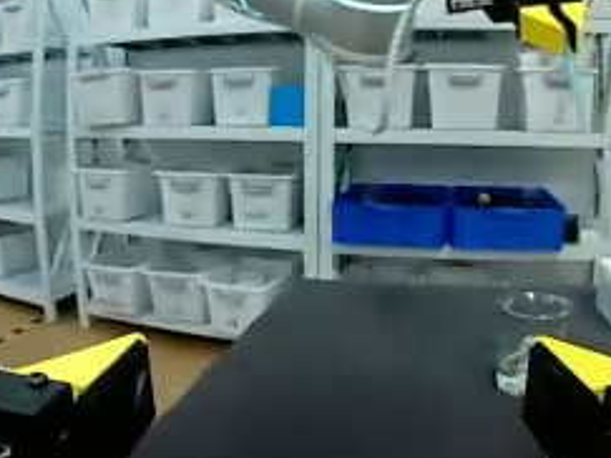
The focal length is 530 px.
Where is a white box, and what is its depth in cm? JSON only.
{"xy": [463, 91], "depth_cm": 185.1}
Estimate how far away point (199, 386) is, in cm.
44.5
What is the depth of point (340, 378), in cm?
47.4
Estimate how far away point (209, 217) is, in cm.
213.5
